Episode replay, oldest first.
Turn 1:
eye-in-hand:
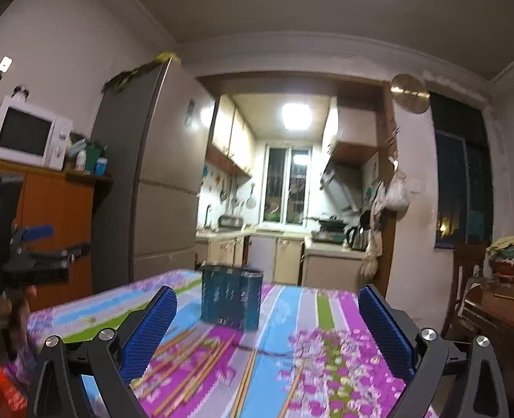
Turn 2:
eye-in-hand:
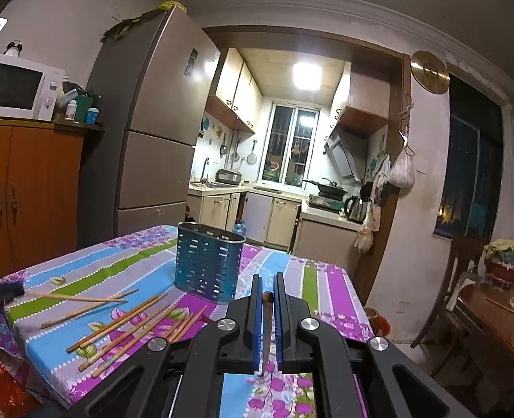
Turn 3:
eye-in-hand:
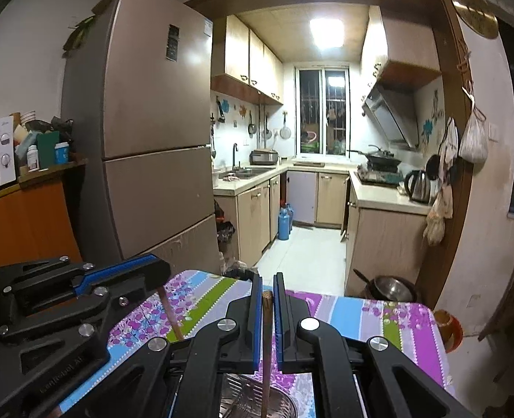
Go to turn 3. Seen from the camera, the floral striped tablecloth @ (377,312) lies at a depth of 47.2cm.
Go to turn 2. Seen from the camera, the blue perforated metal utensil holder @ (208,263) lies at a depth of 43.7cm.
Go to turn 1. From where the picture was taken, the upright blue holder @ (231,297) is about 47.6cm away.
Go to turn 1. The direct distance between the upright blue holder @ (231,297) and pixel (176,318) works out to 15.0cm.
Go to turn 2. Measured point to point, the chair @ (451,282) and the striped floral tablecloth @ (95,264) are 200.3cm apart.
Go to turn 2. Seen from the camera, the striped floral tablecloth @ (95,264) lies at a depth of 45.2cm.
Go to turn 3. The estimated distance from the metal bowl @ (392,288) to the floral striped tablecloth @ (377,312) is 92.5cm.
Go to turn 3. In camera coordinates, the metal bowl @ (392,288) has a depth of 118.0cm.
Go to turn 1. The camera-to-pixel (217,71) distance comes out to 165.1cm.
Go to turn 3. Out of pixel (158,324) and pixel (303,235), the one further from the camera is pixel (303,235).
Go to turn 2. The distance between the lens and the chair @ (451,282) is 113.6cm.
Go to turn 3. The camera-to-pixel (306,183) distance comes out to 278.2cm.
